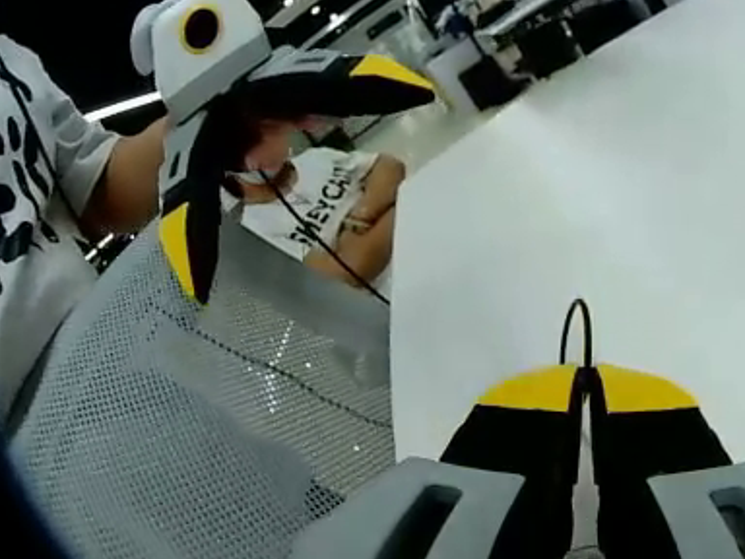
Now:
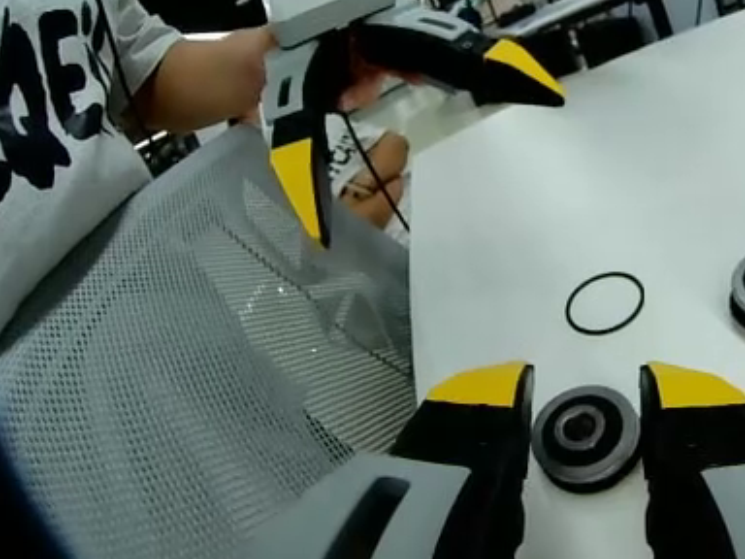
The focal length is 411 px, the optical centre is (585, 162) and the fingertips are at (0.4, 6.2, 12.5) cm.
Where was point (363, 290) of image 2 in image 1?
[339, 356]
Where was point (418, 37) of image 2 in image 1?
[297, 79]
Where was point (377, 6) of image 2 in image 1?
[255, 61]
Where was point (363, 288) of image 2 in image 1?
[338, 354]
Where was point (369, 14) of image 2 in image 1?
[249, 71]
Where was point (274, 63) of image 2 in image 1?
[170, 140]
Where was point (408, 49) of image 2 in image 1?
[293, 94]
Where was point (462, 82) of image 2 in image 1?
[346, 110]
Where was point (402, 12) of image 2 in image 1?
[281, 59]
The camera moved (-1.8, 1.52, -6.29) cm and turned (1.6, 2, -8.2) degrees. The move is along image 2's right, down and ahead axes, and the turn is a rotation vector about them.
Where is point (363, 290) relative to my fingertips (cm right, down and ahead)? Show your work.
In image 1: (339, 356)
Lens distortion: too large to triangulate
Depth ≈ 25.3 cm
Right of the camera ≈ -15.8 cm
Down from the camera ≈ 9.1 cm
Offset = (right, down, depth) - fingertips = (-15.8, 9.1, 25.3) - (0.4, 6.2, 12.5) = (-16.2, 2.9, 12.8) cm
Between the fingers? no
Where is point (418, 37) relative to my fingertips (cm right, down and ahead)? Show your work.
In image 1: (297, 79)
Lens distortion: too large to triangulate
Depth ≈ 20.5 cm
Right of the camera ≈ -9.2 cm
Down from the camera ≈ -6.8 cm
Offset = (right, down, depth) - fingertips = (-9.2, -6.8, 20.5) - (0.4, 6.2, 12.5) = (-9.6, -13.0, 8.0) cm
Between the fingers? no
